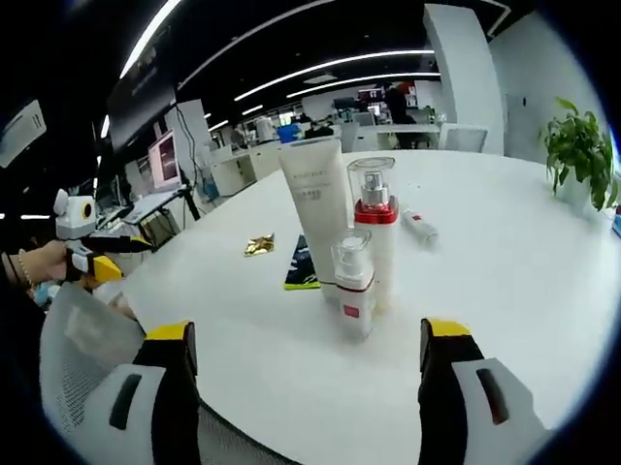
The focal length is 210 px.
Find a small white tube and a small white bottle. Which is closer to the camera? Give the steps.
Small white tube: at (313, 170), depth ≈ 17.8 cm
Small white bottle: at (350, 251), depth ≈ 14.6 cm
Comparison: 14.6 < 17.8
Closer to the camera: small white bottle
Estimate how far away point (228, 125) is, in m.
4.906
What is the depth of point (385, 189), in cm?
15.9
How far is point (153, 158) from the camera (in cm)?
73.1
